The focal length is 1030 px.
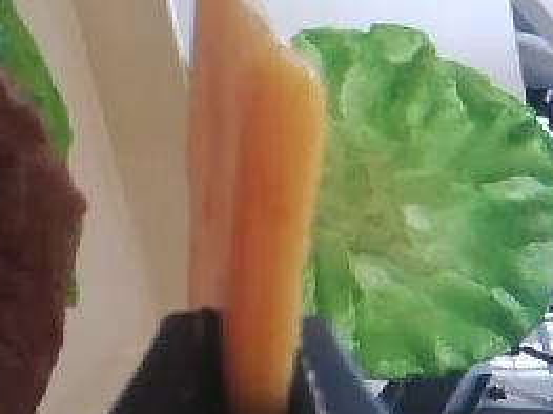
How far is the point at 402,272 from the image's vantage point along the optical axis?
330mm

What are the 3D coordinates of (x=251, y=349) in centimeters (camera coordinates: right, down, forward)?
(-0.2, 1.3, 9.6)

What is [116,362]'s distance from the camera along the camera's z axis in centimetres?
27.9

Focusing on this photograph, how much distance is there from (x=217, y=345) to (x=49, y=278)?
0.09 meters

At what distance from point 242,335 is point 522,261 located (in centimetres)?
23.2

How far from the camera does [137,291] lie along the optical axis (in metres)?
0.29

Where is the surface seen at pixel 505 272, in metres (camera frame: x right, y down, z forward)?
(0.069, 0.019, 0.318)

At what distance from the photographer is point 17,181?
18.2cm

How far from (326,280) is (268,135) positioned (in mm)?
253

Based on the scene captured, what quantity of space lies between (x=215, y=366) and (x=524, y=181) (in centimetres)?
21.8

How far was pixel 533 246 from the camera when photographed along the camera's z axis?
0.31m

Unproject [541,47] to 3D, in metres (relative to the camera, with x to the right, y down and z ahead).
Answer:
(0.357, -0.216, 1.394)

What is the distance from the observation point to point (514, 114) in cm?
29.8

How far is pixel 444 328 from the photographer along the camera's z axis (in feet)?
1.09

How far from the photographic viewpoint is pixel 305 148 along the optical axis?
8.6 cm

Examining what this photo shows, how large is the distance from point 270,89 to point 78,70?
0.635ft

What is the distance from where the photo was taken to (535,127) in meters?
0.30
